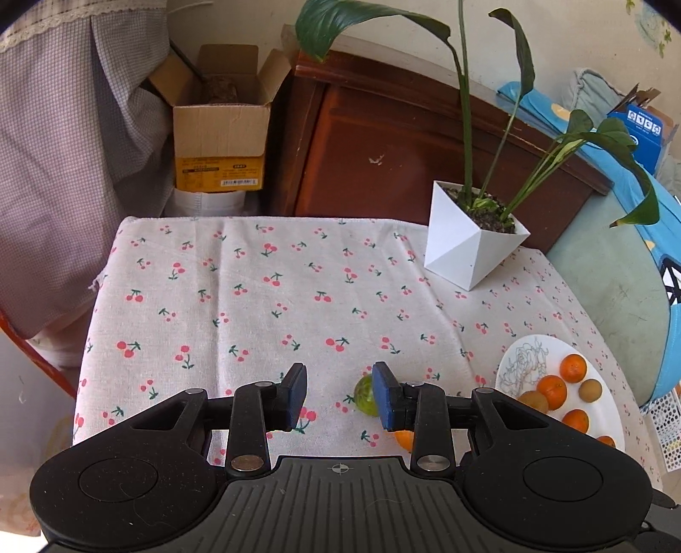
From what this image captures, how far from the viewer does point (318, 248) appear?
0.305 metres

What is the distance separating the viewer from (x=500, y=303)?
0.334 m

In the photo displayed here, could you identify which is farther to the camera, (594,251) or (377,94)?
(594,251)

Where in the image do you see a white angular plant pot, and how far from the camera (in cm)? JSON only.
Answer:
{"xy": [468, 245], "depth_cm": 27.9}

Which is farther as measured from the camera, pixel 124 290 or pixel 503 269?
pixel 503 269

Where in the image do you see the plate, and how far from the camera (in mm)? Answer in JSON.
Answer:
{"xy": [553, 347], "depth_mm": 287}

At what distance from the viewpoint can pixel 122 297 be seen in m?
0.202

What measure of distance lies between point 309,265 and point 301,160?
103mm

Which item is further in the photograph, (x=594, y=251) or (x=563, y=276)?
(x=563, y=276)

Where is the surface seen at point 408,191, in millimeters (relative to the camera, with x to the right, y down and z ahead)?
(72, -112, 331)

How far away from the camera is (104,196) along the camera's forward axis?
274 millimetres

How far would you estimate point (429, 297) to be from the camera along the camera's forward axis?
0.991 ft

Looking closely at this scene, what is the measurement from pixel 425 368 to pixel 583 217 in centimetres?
42.8

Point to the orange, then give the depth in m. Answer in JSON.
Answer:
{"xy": [403, 440], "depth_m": 0.187}

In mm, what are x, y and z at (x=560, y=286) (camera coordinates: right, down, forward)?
(336, -13, 407)

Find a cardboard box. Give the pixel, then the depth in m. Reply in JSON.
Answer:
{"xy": [221, 141], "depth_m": 0.350}

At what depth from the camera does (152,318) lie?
0.201 m

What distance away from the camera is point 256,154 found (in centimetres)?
37.6

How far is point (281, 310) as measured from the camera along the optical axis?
24.4cm

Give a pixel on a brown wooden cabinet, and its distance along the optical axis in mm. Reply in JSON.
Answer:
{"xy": [383, 149], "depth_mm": 283}

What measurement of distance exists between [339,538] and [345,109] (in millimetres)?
285

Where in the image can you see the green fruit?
(365, 396)

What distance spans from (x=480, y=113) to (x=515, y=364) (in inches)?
9.32
